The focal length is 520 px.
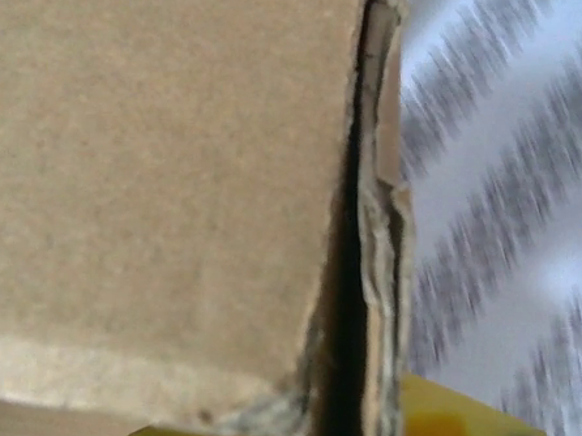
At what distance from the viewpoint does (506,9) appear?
1.841 ft

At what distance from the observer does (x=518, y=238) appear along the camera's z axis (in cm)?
51.0

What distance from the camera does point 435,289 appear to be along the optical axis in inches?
20.71

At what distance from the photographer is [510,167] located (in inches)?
20.71

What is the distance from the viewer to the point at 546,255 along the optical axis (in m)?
0.498

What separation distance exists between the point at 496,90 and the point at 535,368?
0.293 m

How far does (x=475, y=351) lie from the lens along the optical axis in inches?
19.71

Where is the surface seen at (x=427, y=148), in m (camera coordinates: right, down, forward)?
(0.152, -0.078, 0.559)

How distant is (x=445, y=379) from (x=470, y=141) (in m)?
0.250

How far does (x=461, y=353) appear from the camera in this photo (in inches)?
19.89

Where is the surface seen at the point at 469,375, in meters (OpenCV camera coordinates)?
(0.175, 0.154, 0.498)

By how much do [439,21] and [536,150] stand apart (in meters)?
0.192

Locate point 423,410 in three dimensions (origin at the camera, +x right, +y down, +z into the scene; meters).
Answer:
(0.018, 0.027, 0.071)

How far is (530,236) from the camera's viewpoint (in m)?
0.506

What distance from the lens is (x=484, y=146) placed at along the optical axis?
53.9 cm
